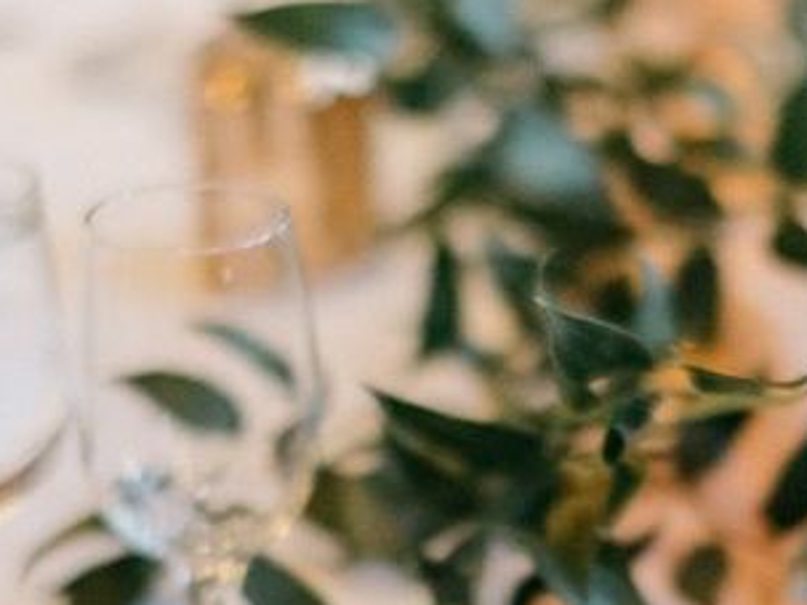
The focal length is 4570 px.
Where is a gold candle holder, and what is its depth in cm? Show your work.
Pixel: (291, 139)
Opposite edges: (211, 43), (374, 241)
Apparent size = sqrt((374 - 211)^2 + (241 - 43)^2) = 256 px
Actual size ≈ 9.3 cm
Distance from the camera = focal length * actual size / apparent size = 4570 * 9.3 / 256 = 166.0 cm
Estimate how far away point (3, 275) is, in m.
1.327
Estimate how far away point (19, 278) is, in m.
1.331
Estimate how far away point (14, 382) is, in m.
1.345
